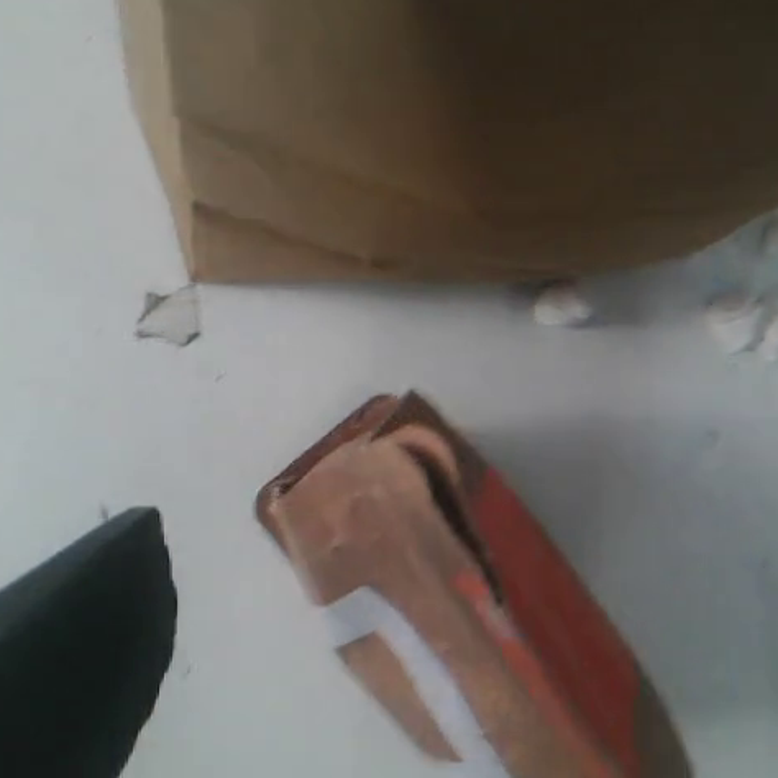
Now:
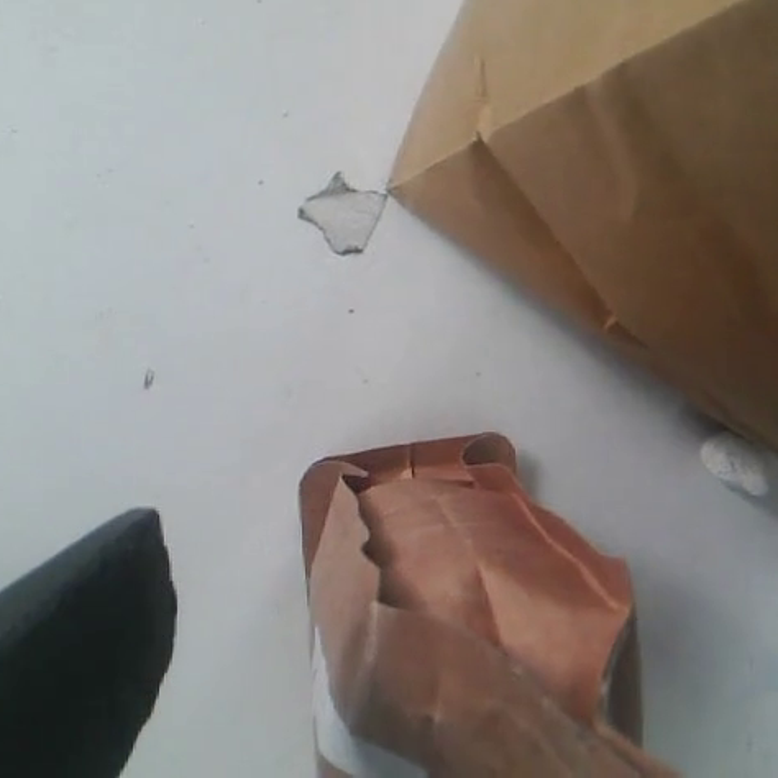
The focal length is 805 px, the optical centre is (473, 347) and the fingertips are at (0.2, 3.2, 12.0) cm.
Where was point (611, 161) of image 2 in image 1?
[238, 157]
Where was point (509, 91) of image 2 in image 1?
[177, 159]
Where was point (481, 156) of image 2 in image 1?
[202, 210]
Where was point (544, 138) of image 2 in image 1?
[205, 170]
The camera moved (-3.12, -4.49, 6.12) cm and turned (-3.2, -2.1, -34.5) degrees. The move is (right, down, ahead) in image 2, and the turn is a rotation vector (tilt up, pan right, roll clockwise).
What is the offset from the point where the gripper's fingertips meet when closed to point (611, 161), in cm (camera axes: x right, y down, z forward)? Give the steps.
Match in image 1: (238, 157)
Lens distortion: small
Without the rotation = (238, 157) rotated by (3.2, 2.1, 34.5) degrees = (427, 20)
Parallax in x = 427 - 611 = -184 px
Pixels from centre = 427 - 473 = -46 px
Depth = (focal length × move right - pixels from centre × move ahead) / parallax = (805 × (-3.12) - (-46) × 6.12) / (-184) = (-2511.6 - (-281.52)) / (-184) = -2230.08 / (-184) = 12.1 cm
Right of the camera = (x - centre x) × depth / focal length = (611 - 473) × 12.1 / 805 = 2.1 cm
Down from the camera = (y - centre y) × depth / focal length = (161 - 347) × 12.1 / 805 = -2.8 cm
Offset = (right, down, depth) - fingertips = (2.1, -2.8, 12.1) - (0.2, 3.2, 12.0) = (1.9, -6.0, 0.1) cm
Is that point where the fingertips would close? no
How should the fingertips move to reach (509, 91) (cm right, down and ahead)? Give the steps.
Match in image 1: (177, 159)
Lens distortion: small
Without the rotation = (177, 159) rotated by (3.2, 2.1, 34.5) degrees = (375, -13)
Parallax in x = 375 - 509 = -134 px
Pixels from centre = 375 - 473 = -98 px
Depth = (focal length × move right - pixels from centre × move ahead) / parallax = (805 × (-3.12) - (-98) × 6.12) / (-134) = (-2511.6 - (-599.76)) / (-134) = -1911.84 / (-134) = 14.3 cm
Right of the camera = (x - centre x) × depth / focal length = (509 - 473) × 14.3 / 805 = 0.6 cm
Down from the camera = (y - centre y) × depth / focal length = (91 - 347) × 14.3 / 805 = -4.5 cm
Offset = (right, down, depth) - fingertips = (0.6, -4.5, 14.3) - (0.2, 3.2, 12.0) = (0.4, -7.7, 2.3) cm
Is that point where the fingertips would close? no
